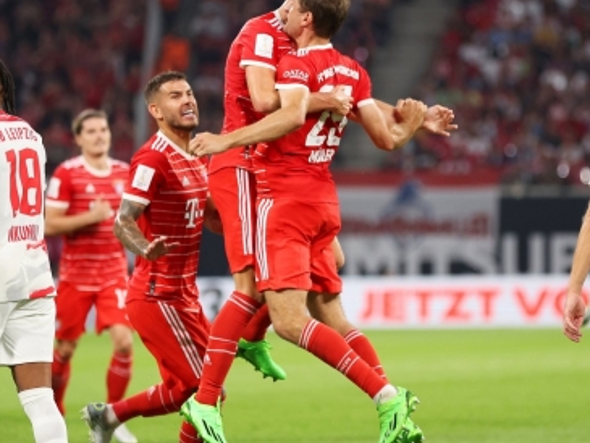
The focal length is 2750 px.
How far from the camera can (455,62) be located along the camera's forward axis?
2188 inches

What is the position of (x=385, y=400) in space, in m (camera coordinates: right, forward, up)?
(0.43, 13.03, -0.85)

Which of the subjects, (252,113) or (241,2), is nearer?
(252,113)

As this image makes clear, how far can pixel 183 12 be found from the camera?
55.2 m

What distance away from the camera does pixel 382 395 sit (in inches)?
516

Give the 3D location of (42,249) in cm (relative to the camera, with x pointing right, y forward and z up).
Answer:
(-122, 1324, -14)

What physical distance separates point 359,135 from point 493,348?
18.7 metres

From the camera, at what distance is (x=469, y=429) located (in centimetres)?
2138

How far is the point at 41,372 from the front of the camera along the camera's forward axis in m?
13.0

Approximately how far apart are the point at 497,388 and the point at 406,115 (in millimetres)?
12545

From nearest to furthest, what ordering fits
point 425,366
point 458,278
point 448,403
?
point 448,403 < point 425,366 < point 458,278

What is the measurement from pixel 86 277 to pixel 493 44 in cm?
3596

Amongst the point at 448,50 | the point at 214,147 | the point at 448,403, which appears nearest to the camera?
the point at 214,147

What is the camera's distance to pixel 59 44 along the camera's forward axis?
53.9m

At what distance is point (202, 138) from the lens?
1321cm

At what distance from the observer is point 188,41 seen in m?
54.1

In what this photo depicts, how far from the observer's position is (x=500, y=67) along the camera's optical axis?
54.8 m

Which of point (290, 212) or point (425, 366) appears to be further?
point (425, 366)

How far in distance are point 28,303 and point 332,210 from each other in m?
1.89

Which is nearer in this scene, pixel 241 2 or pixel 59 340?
pixel 59 340

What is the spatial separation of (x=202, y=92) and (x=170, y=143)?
3636 centimetres

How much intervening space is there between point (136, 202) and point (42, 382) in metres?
2.00

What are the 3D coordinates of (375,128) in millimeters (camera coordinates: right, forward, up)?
(415, 14103, 477)
